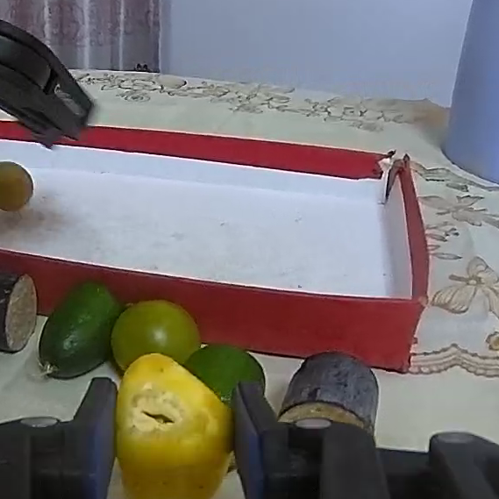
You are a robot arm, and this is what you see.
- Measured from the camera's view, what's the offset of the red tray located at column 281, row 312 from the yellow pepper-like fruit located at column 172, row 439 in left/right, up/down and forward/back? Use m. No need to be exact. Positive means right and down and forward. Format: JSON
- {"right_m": 0.04, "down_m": -0.01, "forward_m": 0.14}
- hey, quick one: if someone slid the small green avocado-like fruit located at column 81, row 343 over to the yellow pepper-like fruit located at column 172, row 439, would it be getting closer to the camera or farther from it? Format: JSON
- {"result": "closer"}
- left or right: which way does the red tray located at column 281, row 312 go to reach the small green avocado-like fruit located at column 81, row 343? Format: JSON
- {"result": "left"}
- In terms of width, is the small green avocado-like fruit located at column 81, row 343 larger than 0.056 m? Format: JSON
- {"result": false}
